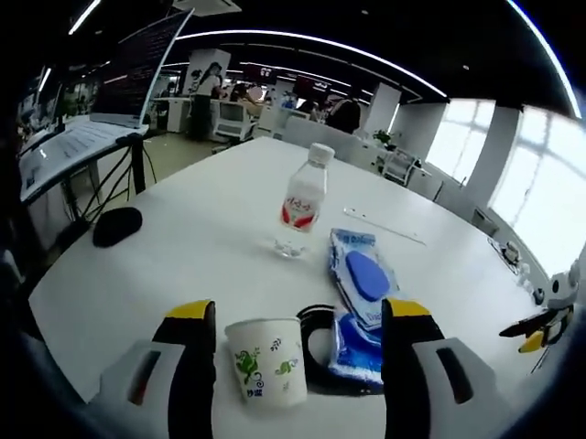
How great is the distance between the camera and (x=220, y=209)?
0.354 metres

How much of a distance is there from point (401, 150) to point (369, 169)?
68.5 cm

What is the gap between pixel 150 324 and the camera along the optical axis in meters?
0.142

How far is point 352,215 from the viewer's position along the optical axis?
494 millimetres

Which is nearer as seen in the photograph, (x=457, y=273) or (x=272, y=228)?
(x=272, y=228)

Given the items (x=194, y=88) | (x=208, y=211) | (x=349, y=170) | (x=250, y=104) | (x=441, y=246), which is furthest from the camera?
(x=194, y=88)

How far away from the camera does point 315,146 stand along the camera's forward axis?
0.224 meters

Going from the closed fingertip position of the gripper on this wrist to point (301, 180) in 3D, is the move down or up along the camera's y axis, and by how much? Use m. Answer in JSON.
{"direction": "up", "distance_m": 0.097}

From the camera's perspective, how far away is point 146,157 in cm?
196.3

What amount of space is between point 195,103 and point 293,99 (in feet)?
5.639

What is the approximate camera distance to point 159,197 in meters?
0.323

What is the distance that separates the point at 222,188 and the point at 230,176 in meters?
0.076

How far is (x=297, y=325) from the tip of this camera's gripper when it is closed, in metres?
0.053

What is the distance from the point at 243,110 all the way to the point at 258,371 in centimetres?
274.0

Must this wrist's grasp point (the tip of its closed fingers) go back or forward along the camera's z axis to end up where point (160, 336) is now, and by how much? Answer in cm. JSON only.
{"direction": "back", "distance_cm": 6.4}

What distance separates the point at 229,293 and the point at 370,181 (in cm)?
79.0

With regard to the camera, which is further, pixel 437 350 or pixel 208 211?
pixel 208 211

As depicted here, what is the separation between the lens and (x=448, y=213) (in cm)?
93.9

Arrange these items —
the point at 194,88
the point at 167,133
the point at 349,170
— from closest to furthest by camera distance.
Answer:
1. the point at 349,170
2. the point at 194,88
3. the point at 167,133

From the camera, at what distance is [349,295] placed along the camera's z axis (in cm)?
23.9

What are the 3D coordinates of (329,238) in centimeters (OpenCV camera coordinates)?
(6.1, 4.1, 38.3)

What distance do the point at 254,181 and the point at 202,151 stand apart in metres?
2.618

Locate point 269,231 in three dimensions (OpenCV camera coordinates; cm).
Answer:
(-5.2, 2.5, 34.4)

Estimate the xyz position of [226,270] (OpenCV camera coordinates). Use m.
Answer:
(-0.099, 0.072, 0.247)

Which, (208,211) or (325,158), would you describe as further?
(208,211)

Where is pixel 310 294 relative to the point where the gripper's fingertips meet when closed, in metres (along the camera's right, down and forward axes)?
(0.019, 0.057, 0.130)

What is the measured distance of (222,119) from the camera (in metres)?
2.313
